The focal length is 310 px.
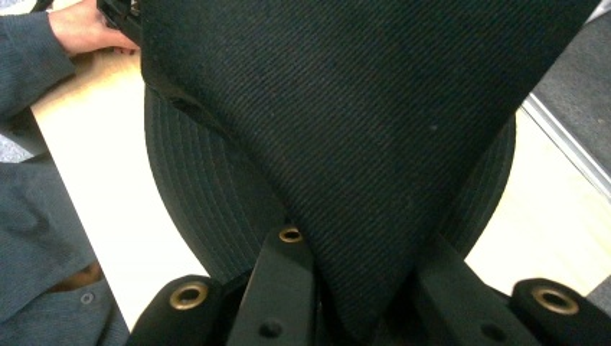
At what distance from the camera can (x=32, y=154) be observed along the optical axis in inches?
22.89

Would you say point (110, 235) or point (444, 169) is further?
point (110, 235)

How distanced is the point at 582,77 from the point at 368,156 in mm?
1570

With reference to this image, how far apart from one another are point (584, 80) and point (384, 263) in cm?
157.0

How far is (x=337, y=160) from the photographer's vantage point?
2.57 inches

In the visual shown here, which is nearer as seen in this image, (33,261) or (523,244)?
(33,261)

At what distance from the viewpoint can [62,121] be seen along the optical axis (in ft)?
1.438

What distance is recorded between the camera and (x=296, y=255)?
0.241ft

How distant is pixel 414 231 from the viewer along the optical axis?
0.064m

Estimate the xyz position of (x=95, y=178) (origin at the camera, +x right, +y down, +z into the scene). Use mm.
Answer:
(-280, 7, 416)

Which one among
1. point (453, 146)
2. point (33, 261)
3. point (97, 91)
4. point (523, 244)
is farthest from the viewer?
point (97, 91)

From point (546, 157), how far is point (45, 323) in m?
0.676

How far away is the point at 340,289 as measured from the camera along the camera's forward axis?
2.64 inches

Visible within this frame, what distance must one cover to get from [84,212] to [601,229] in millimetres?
677

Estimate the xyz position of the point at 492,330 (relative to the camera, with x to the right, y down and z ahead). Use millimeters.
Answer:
(32, 27, 53)

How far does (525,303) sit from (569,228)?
0.469 m

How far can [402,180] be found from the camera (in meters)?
0.063

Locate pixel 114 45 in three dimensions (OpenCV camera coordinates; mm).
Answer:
(-263, -176, 430)

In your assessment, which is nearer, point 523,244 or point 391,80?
point 391,80

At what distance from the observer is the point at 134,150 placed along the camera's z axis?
429 mm

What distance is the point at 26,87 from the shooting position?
16.06 inches

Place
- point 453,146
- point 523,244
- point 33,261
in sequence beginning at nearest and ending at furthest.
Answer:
point 453,146, point 33,261, point 523,244

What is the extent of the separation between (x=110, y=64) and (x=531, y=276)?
652mm
